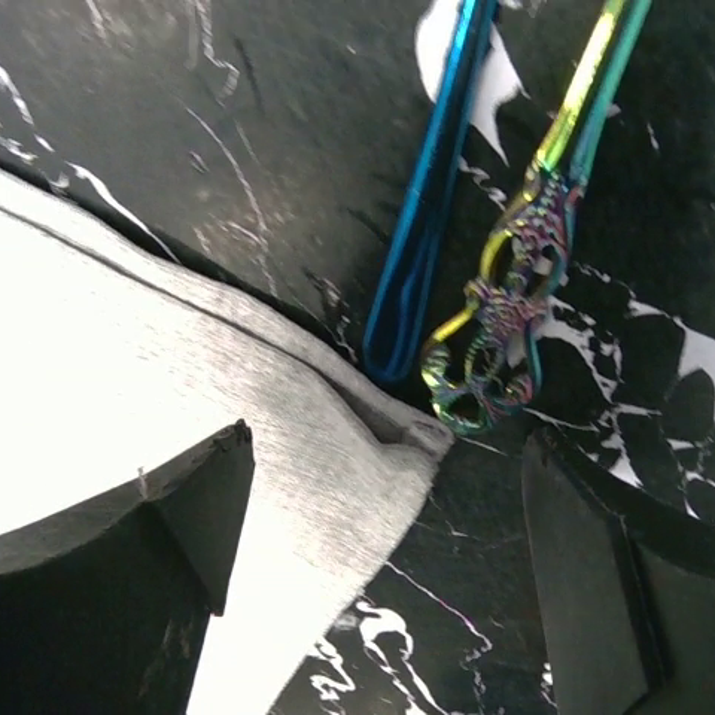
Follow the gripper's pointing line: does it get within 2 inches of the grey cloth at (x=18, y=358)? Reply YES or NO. NO.
